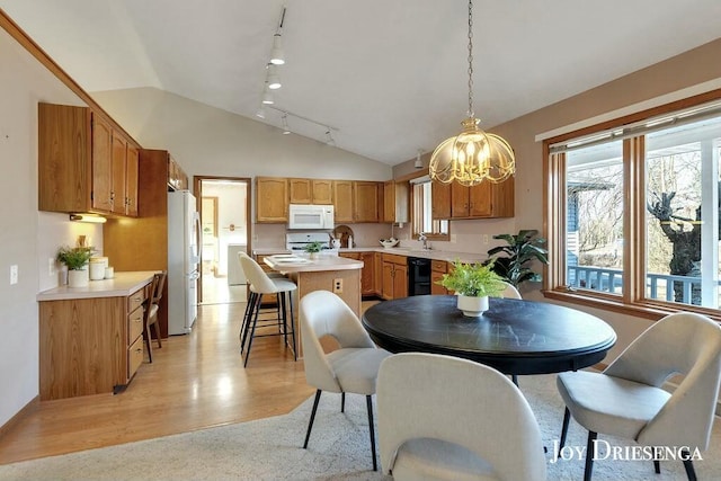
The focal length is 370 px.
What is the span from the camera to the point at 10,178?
2.27 metres

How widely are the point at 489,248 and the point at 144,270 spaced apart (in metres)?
4.01

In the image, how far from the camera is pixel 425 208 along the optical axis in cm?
631

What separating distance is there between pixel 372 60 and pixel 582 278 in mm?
2894

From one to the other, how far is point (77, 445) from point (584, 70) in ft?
14.0

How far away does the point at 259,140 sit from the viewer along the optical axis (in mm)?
6207

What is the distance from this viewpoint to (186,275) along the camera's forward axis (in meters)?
4.30

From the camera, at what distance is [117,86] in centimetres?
512

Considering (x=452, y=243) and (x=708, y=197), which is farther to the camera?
(x=452, y=243)

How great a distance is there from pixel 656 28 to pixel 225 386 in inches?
152

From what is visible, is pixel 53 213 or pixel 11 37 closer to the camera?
pixel 11 37

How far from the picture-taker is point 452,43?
3.04 metres

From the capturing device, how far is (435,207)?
5.25m

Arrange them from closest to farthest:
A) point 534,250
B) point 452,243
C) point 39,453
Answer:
point 39,453 < point 534,250 < point 452,243

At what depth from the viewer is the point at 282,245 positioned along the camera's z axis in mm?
6441

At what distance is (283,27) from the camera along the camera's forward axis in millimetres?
3330

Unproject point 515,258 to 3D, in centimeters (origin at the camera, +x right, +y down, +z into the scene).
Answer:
(152, 18, 363)

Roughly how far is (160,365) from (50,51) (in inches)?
126

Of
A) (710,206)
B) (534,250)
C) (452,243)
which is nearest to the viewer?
(710,206)

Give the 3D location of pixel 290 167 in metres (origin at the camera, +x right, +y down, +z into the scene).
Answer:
(-1.21, -1.26, 6.39)

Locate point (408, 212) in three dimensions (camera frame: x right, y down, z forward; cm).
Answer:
(86, -50, 664)

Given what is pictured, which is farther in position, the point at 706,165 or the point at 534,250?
the point at 534,250

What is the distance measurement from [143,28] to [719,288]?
17.6 ft
